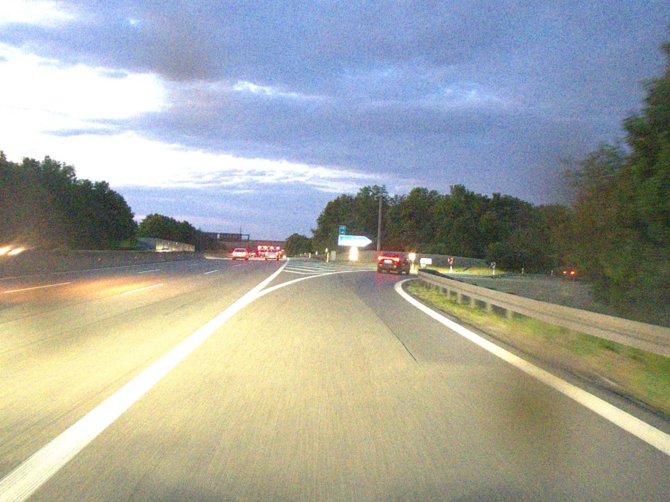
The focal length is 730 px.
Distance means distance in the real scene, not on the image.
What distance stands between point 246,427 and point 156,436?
28.7 inches

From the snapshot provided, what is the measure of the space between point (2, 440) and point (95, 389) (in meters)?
1.99

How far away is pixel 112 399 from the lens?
7107 mm

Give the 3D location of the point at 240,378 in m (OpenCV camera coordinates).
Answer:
(-1.09, 1.40, 8.44)

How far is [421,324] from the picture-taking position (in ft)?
49.3

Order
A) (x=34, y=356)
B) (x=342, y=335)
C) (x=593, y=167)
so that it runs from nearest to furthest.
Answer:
(x=34, y=356) < (x=342, y=335) < (x=593, y=167)

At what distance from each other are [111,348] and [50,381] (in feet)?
8.68

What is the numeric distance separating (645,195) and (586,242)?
28.0 ft

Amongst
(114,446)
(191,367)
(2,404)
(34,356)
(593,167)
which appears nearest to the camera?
(114,446)

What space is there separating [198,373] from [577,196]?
17.1 meters

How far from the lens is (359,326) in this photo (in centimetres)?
1420

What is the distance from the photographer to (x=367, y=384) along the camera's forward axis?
8203 mm

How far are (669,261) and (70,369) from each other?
1479 cm

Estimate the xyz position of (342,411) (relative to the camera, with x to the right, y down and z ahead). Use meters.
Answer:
(0.06, 1.41, 6.78)

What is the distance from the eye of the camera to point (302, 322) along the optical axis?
48.3 feet

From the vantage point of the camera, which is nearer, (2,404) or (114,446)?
(114,446)

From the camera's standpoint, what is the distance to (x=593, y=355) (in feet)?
34.5

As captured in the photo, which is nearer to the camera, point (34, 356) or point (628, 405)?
point (628, 405)

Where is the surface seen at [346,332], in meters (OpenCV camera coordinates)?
(0.21, 1.39, 13.07)

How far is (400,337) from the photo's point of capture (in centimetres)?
1251

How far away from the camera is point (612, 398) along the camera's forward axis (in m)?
7.60

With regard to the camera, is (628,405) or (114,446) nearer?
(114,446)

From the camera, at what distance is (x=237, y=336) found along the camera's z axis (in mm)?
12375
